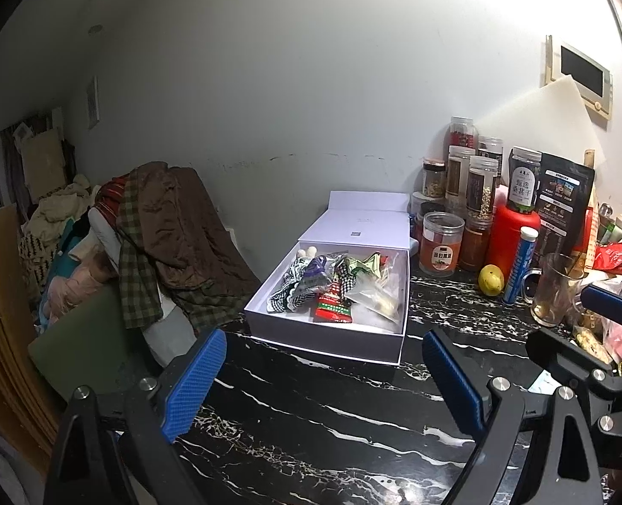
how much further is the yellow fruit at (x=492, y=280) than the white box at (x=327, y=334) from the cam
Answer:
58 mm
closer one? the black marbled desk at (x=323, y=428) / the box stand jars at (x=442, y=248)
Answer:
the black marbled desk
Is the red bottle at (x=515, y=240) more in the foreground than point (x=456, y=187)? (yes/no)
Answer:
yes
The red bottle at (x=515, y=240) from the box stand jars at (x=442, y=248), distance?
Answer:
145 mm
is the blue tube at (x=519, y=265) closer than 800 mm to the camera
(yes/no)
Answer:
yes
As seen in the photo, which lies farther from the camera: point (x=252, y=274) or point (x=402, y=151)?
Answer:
point (x=252, y=274)
